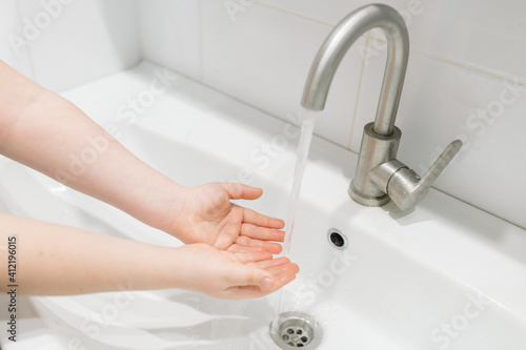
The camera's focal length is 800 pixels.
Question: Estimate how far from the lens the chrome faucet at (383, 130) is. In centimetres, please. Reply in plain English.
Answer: That's 95.6 centimetres.

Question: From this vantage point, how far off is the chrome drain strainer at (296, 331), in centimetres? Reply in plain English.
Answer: The chrome drain strainer at (296, 331) sits about 101.3 centimetres away.

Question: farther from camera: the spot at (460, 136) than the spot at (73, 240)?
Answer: yes

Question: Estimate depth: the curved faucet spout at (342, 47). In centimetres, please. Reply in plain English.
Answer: The camera is 78.6 centimetres from the curved faucet spout at (342, 47).

